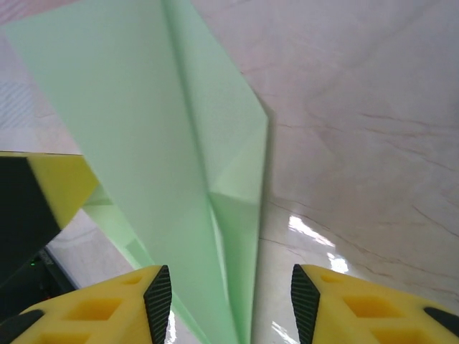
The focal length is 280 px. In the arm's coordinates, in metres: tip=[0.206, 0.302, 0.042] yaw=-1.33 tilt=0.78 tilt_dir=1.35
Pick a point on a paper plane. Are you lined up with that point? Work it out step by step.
Paper plane: pixel (165, 143)
Where the gripper would land if lowered straight down: (283, 247)
Error right in the picture: about -0.063 m
Error up in the picture: about 0.043 m
Picture right, in the arm's axes = (cos(yaw), sin(yaw)) = (cos(-1.33), sin(-1.33)) = (0.238, -0.971)
Picture up, in the arm's axes = (-sin(yaw), cos(yaw)) = (0.971, 0.238)
Move = error right * picture right + error up * picture up = -0.063 * (0.238, -0.971) + 0.043 * (0.971, 0.238) = (0.027, 0.071) m
Goal = tip + move = (0.206, 0.302) + (0.027, 0.071) = (0.233, 0.373) m
Distance to move = sqrt(0.027^2 + 0.071^2) = 0.076 m
Lined up (within 0.02 m)? 0.076 >= 0.02, so no
